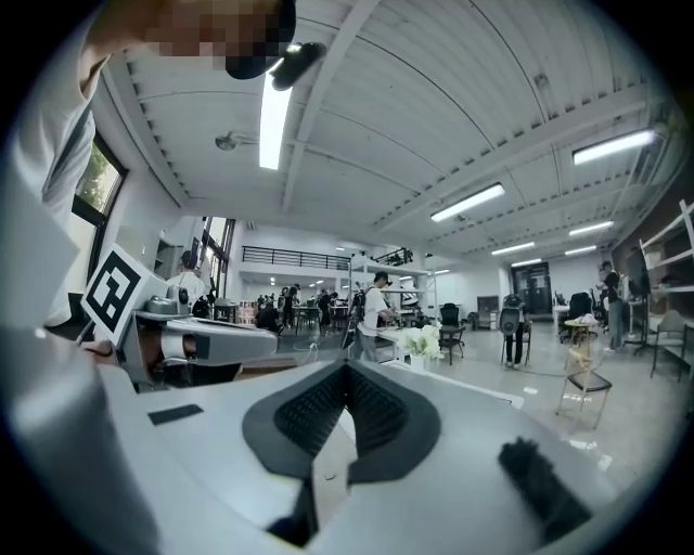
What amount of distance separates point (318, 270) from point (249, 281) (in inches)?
84.11

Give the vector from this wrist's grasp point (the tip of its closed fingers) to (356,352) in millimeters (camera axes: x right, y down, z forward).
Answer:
(96, 1036, 2144)

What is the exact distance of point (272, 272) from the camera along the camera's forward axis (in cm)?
454.3

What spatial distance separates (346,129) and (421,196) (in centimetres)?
156.3

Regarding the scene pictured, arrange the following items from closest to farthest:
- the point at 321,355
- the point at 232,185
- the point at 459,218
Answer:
the point at 232,185 < the point at 459,218 < the point at 321,355

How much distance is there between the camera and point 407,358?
2992 millimetres

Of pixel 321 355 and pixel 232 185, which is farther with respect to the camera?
pixel 321 355

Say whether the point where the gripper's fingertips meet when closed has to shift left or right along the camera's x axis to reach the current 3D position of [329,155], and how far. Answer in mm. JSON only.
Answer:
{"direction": "left", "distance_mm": 245}

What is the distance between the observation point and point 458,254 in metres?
4.635

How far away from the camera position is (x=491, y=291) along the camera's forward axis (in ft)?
13.916

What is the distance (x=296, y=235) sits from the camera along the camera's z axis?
15.532ft

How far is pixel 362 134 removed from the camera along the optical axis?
1.401 meters

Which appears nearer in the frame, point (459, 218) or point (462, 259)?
point (459, 218)

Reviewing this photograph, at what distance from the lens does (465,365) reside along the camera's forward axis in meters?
2.373

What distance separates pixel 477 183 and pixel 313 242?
13.899 feet

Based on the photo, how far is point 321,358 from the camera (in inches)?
112.54

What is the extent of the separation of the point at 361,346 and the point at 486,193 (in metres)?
2.674

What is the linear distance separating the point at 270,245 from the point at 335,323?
10.056 feet

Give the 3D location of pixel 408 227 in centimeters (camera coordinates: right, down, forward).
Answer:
(133.0, -117.4, 351.1)

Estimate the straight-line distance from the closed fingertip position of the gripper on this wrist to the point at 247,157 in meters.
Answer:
2.458

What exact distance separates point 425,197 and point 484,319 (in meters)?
4.795

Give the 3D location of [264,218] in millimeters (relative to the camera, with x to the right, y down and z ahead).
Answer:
(-1471, -1027, 2502)

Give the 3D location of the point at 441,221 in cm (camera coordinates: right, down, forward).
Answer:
(200.6, -124.2, 317.8)

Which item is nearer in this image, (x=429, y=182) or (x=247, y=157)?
(x=247, y=157)

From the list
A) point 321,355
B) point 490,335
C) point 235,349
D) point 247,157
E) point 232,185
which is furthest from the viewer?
point 490,335

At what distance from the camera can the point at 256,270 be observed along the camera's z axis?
445.5 centimetres

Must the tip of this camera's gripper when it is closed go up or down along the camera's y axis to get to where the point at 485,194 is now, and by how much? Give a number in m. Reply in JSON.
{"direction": "up", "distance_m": 1.153}
